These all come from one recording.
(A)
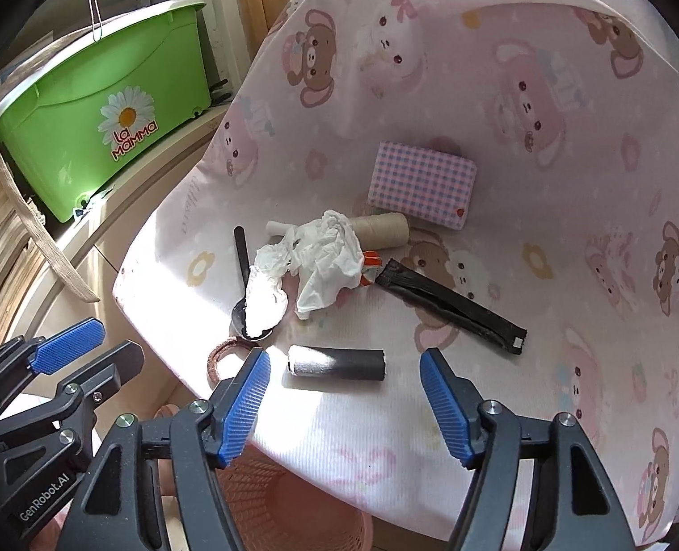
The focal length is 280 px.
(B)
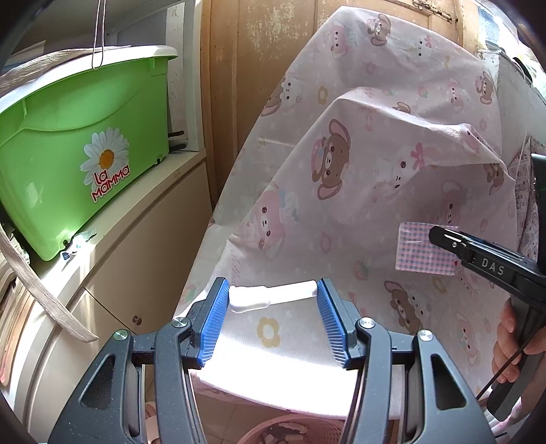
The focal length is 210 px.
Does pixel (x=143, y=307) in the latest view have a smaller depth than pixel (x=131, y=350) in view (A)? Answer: No
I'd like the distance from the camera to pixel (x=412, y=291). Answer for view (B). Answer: 236 millimetres
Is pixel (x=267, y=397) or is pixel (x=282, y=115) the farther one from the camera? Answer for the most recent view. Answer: Pixel (x=282, y=115)
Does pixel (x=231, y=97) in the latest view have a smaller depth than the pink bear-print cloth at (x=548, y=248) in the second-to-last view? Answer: No
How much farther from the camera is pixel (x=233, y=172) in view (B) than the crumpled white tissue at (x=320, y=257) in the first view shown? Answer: 153 millimetres
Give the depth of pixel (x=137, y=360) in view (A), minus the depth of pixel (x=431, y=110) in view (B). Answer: -146 millimetres
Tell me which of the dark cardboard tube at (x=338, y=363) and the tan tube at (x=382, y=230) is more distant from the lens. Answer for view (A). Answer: The tan tube
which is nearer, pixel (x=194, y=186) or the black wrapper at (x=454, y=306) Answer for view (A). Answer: The black wrapper at (x=454, y=306)
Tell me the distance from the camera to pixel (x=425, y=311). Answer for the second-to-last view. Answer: 159 millimetres
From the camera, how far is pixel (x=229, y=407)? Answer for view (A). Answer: 77 millimetres
